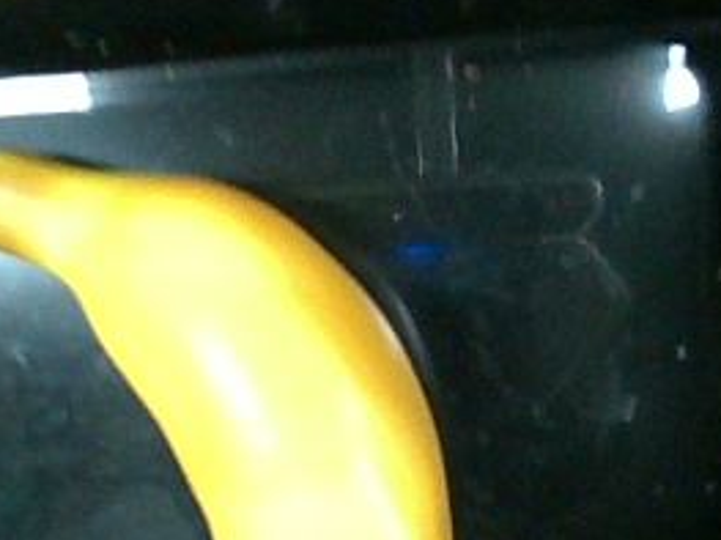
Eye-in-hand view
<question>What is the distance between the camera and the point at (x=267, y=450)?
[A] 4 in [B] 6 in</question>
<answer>[B]</answer>
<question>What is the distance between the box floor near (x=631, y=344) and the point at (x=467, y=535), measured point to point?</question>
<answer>2 in.</answer>
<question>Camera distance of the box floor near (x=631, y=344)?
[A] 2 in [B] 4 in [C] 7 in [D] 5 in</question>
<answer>[C]</answer>
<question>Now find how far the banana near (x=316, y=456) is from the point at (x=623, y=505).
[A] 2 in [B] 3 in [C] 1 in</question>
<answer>[B]</answer>
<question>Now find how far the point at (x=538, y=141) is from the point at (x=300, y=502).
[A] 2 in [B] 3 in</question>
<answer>[B]</answer>
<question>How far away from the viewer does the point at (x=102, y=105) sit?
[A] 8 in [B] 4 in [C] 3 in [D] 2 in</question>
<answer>[A]</answer>
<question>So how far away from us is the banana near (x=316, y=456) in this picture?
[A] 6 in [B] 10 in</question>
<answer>[A]</answer>
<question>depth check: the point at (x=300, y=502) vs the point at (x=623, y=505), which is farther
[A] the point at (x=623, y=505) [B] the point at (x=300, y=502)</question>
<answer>[A]</answer>
